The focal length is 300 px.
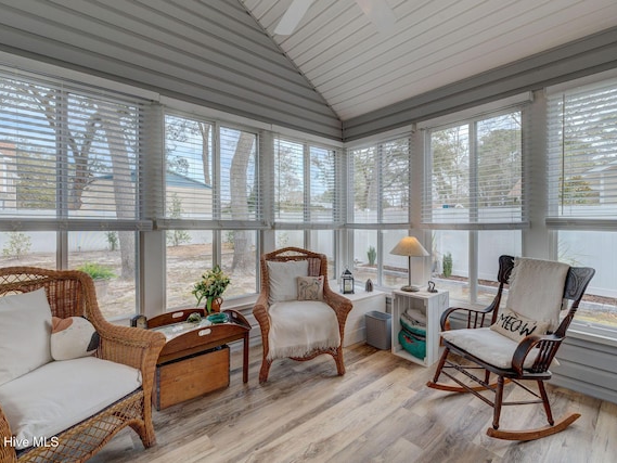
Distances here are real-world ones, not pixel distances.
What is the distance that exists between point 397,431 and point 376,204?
2.70 metres

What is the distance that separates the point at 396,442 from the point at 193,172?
2.81 meters

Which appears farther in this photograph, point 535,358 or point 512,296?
point 512,296

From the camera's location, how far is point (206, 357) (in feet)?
7.86

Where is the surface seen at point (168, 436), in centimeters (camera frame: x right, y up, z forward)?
(-90, -132, 194)

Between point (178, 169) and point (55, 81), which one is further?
point (178, 169)

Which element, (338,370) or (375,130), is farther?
(375,130)

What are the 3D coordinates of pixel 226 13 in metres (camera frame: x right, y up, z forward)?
(-0.85, 2.25, 3.13)

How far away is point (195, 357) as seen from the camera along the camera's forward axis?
2.36 meters

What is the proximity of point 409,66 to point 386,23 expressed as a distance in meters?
1.35

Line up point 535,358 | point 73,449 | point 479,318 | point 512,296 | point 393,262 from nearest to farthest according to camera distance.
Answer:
1. point 73,449
2. point 535,358
3. point 512,296
4. point 479,318
5. point 393,262

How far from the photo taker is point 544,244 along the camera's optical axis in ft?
9.01

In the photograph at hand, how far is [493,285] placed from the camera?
309 centimetres

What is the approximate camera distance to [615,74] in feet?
7.72

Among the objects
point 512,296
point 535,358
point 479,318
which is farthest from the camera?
point 479,318

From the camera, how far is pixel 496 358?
2.02 metres

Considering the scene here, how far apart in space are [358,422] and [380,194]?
2729 millimetres

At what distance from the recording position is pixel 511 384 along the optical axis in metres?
2.60

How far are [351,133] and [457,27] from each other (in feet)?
5.96

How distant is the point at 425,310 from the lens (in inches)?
122

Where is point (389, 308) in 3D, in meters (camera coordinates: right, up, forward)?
(1.02, -0.96, 3.79)

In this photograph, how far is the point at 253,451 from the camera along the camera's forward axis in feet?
5.98

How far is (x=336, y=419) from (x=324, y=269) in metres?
1.48
